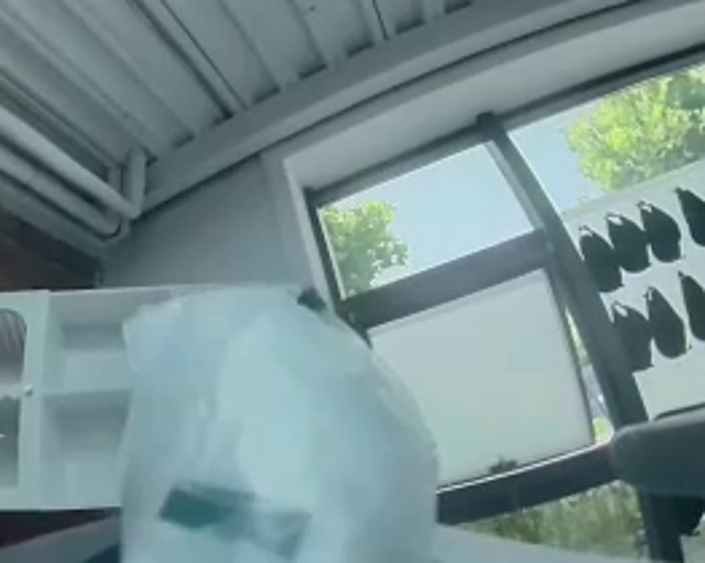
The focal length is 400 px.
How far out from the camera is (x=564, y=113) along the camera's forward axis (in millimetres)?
1860

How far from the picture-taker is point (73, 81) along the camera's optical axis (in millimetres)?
1339

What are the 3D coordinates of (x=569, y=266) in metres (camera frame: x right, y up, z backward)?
(0.825, 0.058, -1.541)

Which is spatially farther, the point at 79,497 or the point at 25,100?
the point at 25,100

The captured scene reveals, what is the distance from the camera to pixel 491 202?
1.856m

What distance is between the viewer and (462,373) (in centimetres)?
170.0

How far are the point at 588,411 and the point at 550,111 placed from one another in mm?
1319

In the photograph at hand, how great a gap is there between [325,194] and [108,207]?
1.074 meters

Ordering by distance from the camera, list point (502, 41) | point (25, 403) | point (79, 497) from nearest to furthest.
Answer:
point (25, 403)
point (79, 497)
point (502, 41)

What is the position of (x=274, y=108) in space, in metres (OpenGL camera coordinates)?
(-0.325, 0.796, -1.756)

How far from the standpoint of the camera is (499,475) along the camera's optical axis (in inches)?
54.31

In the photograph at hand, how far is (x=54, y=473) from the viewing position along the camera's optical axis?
0.864 m

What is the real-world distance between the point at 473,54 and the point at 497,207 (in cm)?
67.2

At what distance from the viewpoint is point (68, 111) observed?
1.444 meters

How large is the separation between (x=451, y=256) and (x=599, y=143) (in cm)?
86.3

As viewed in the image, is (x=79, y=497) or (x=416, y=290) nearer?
(x=79, y=497)

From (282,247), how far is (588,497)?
4.945 ft

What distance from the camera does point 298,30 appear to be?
1577 millimetres

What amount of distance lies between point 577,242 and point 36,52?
2.313 m

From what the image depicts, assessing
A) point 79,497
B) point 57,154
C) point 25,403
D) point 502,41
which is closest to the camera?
point 25,403

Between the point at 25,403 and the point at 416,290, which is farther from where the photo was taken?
the point at 416,290

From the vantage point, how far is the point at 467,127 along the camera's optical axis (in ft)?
6.392

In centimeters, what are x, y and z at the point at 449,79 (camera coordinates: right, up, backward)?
(44.2, 85.6, -169.5)
